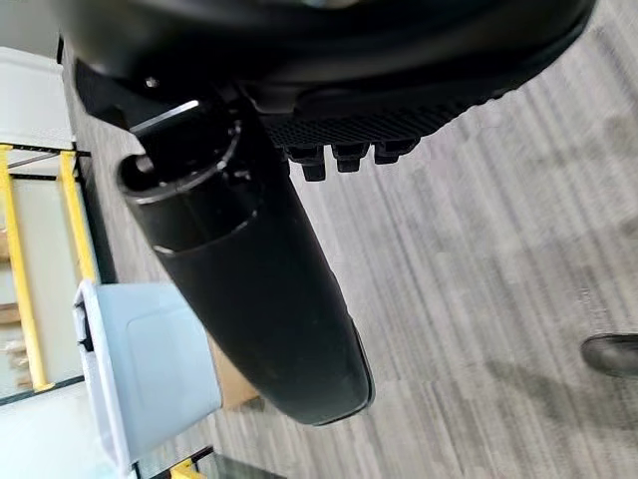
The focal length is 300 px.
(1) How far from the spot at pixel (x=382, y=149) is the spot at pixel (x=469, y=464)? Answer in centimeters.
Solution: About 74.4cm.
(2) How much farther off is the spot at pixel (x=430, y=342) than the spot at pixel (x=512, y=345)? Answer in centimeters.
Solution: About 11.4cm.
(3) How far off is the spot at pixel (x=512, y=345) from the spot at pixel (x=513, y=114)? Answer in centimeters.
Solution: About 41.5cm.
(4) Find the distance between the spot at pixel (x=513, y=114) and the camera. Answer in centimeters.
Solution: About 52.2cm.
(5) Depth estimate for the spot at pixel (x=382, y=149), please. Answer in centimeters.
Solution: About 11.5cm.
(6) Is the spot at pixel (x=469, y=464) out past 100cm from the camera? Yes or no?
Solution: No.
